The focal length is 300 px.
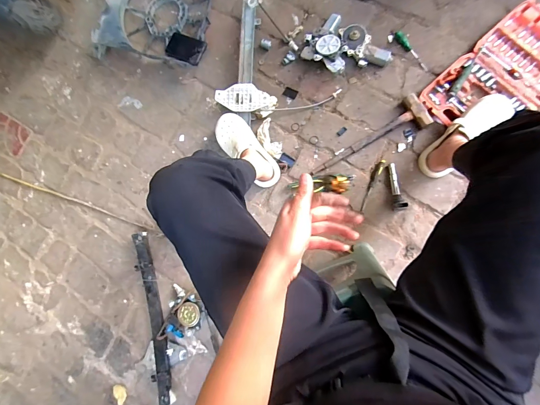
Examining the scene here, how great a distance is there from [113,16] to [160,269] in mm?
872

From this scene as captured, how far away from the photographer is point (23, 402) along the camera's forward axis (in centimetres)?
104.1

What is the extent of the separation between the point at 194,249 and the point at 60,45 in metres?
1.084

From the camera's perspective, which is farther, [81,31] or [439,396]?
[81,31]

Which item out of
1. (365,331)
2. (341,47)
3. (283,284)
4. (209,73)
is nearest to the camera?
(283,284)

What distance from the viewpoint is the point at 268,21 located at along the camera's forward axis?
0.939 metres

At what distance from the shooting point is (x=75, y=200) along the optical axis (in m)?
1.021

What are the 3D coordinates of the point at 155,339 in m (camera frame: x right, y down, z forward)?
(-0.360, 0.430, 0.934)

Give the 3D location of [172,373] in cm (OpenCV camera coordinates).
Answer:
(-30.6, 53.6, 93.3)

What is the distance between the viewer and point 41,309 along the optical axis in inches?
40.87

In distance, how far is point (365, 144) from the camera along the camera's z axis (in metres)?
0.873

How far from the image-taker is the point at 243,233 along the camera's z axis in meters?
0.492

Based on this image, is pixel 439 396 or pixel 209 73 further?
pixel 209 73

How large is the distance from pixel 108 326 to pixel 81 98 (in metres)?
0.804

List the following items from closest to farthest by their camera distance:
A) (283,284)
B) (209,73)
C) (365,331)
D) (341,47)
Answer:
(283,284)
(365,331)
(341,47)
(209,73)

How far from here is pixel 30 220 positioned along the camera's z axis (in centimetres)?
104.9

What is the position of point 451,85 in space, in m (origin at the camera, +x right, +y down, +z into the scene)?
(0.518, -0.337, 0.864)

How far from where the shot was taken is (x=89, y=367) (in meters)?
1.011

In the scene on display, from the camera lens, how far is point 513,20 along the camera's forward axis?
32.91 inches

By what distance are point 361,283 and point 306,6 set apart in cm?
86.5

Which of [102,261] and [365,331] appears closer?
[365,331]

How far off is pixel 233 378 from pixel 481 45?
104.0 cm

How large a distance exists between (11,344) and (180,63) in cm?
113.6
